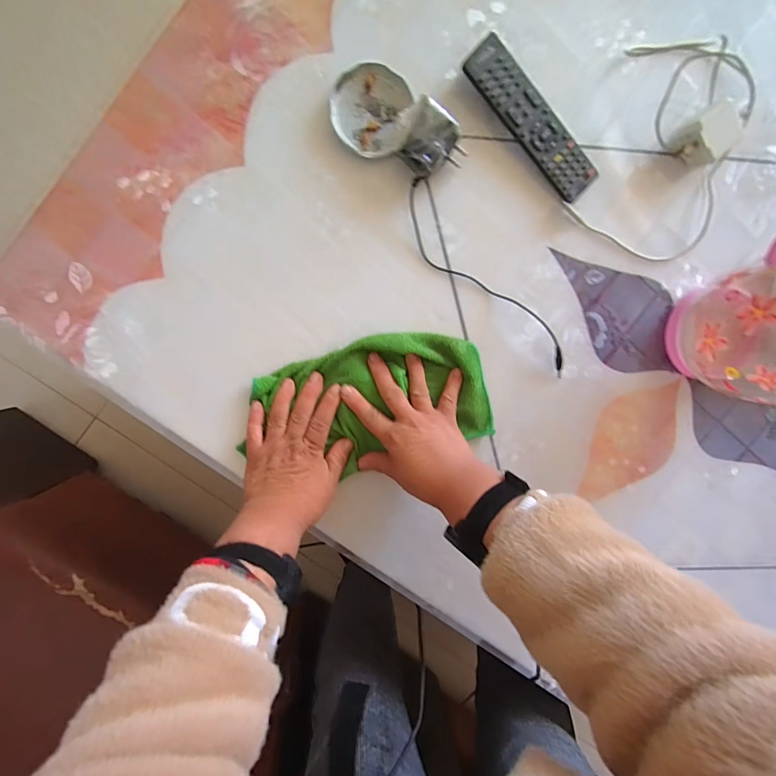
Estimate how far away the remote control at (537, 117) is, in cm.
38.8
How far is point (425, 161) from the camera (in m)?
0.38
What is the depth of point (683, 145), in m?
0.38
